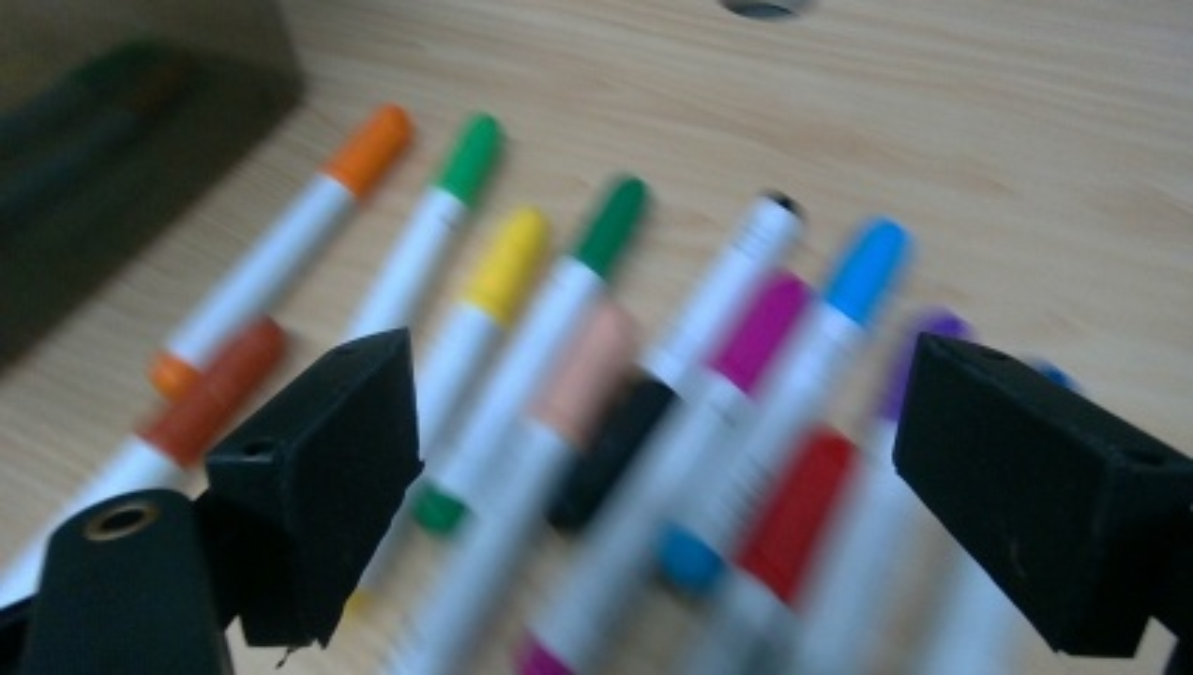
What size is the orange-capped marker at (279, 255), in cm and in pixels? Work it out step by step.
Physical span ≈ 13.1 cm
Edges: (158, 390), (405, 116)
Span in the image = sqrt((405 - 158)^2 + (390 - 116)^2) = 369 px
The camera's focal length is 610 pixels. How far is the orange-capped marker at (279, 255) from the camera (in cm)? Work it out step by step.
Depth = focal length * physical span / span in the image = 610 * 13.1 / 369 = 21.7 cm
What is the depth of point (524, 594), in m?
0.153
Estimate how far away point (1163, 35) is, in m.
0.278
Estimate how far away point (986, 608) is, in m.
0.135
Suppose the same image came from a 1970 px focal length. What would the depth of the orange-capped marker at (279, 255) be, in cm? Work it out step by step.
Depth = focal length * physical span / span in the image = 1970 * 13.1 / 369 = 69.9 cm
